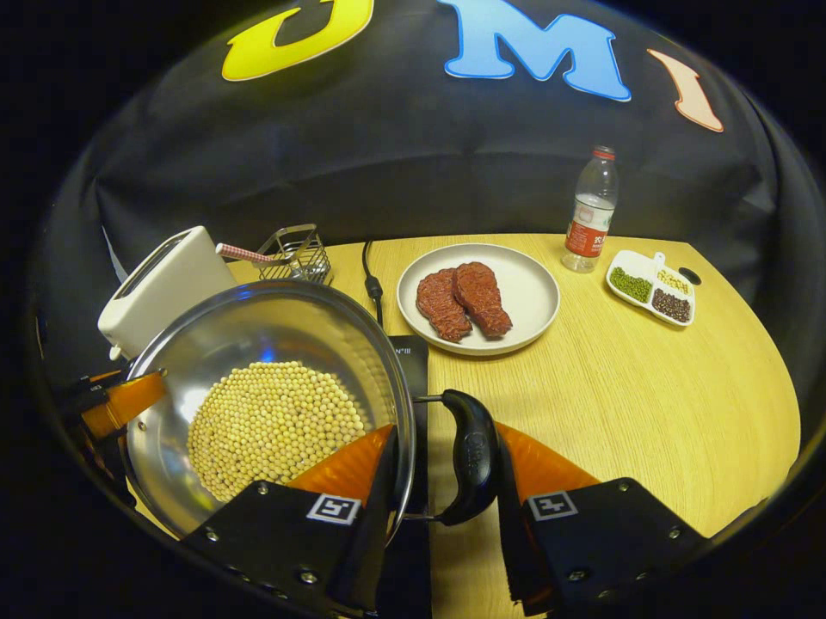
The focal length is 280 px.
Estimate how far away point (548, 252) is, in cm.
45.0
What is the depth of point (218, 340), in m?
0.210
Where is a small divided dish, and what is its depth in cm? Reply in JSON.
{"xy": [640, 267], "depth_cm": 38.0}
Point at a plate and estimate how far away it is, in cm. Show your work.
Location: (526, 282)
Endpoints: (397, 299), (559, 299)
Apparent span = 559 - 397 = 162 px
True span ~ 20.8 cm
Depth = focal length * true span / apparent span = 280 * 20.8 / 162 = 36.0 cm
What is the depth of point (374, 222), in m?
0.481
